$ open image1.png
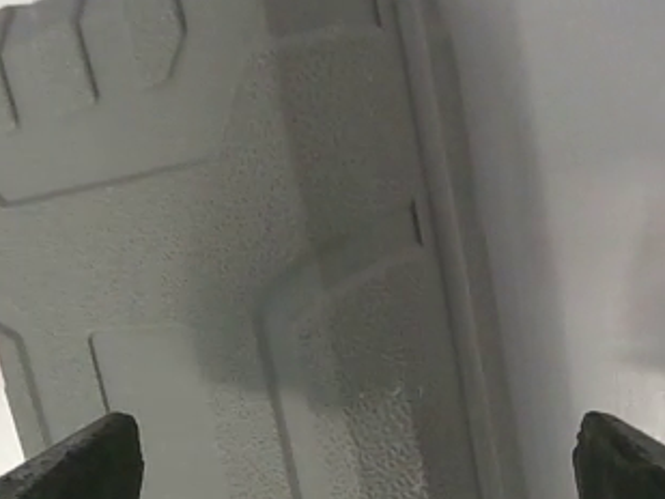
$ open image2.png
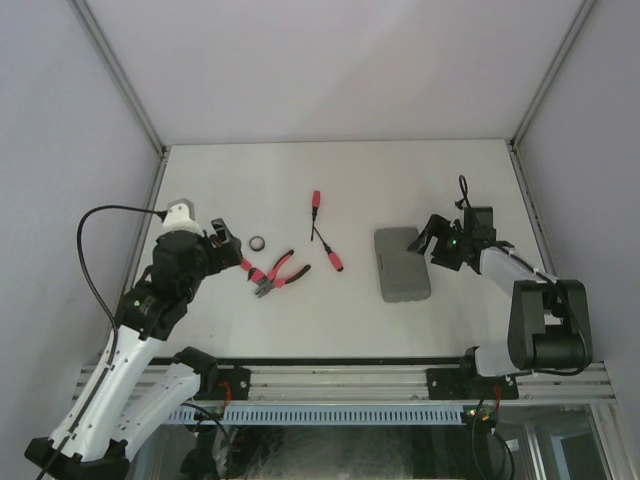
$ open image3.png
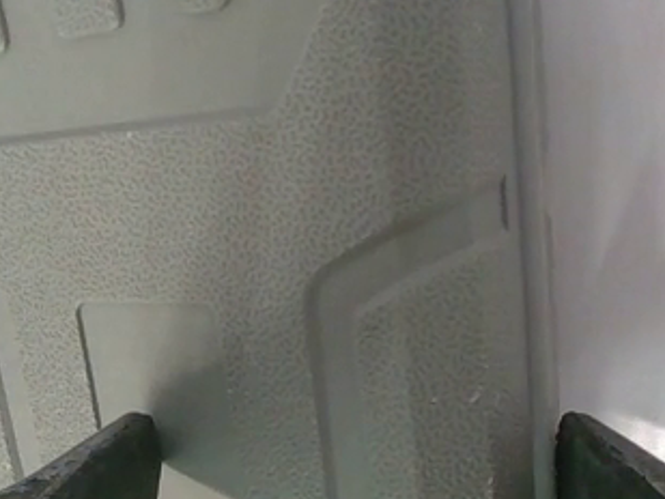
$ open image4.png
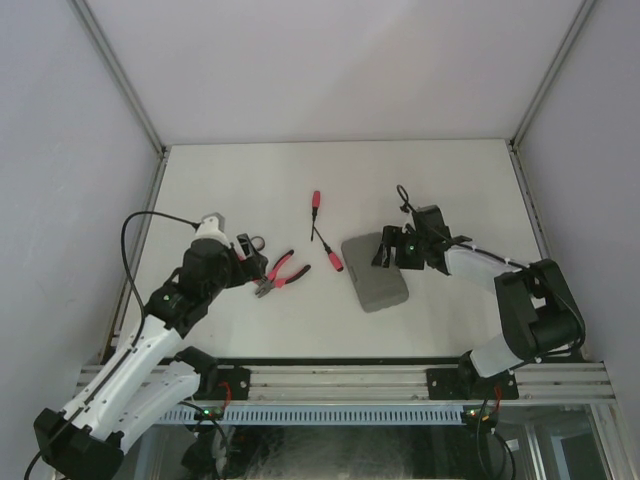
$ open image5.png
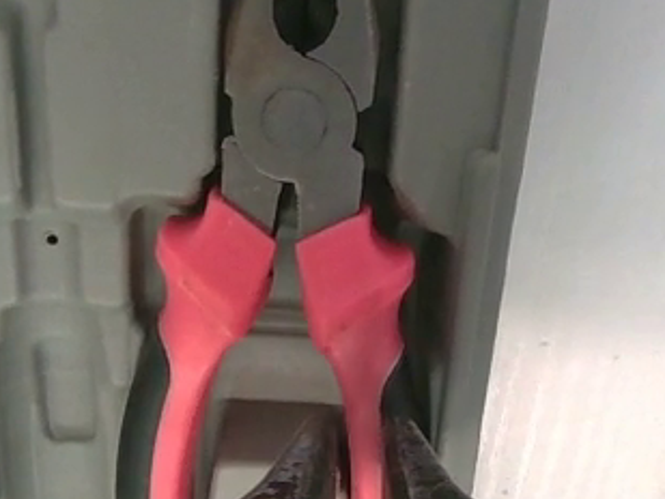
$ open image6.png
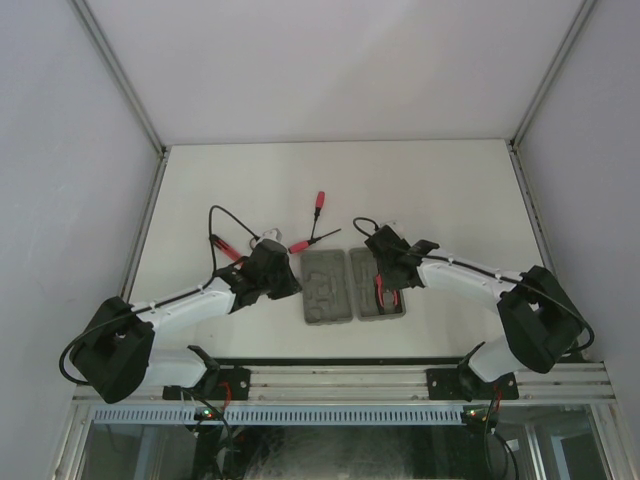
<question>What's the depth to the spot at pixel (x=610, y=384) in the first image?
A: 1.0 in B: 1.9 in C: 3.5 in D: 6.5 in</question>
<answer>D</answer>
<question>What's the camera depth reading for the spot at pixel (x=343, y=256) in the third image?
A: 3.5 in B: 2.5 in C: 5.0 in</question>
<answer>C</answer>
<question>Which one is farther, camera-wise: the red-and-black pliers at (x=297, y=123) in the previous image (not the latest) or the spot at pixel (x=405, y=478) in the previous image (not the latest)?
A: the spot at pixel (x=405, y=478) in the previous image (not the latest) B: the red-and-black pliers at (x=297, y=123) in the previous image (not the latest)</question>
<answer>B</answer>
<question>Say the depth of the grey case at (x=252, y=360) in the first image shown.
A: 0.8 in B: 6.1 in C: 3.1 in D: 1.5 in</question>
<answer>B</answer>
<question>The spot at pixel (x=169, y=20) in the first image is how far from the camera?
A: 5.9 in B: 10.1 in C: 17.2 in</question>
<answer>A</answer>
